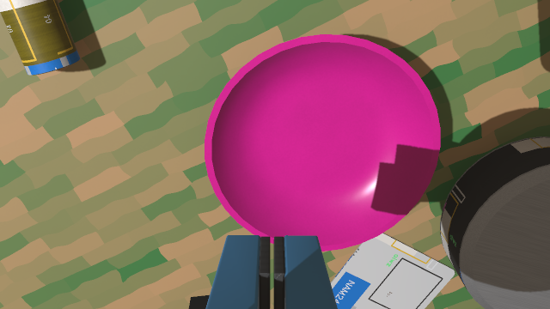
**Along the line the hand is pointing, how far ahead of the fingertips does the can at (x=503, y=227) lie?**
Looking down the gripper's axis, the fingertips are behind the can at (x=503, y=227) by 85 mm.

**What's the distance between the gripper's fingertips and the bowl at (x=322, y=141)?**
The distance from the fingertips to the bowl at (x=322, y=141) is 115 mm.

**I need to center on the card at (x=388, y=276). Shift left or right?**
With the gripper as reference, the card at (x=388, y=276) sits to the right.

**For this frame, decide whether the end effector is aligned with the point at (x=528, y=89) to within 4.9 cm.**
no

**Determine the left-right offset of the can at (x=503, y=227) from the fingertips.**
The TCP must translate sideways to align with the can at (x=503, y=227), by 98 mm to the right.

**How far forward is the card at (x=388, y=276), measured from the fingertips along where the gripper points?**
Along the gripper's pointing direction, the card at (x=388, y=276) lies ahead of the fingertips by 119 mm.

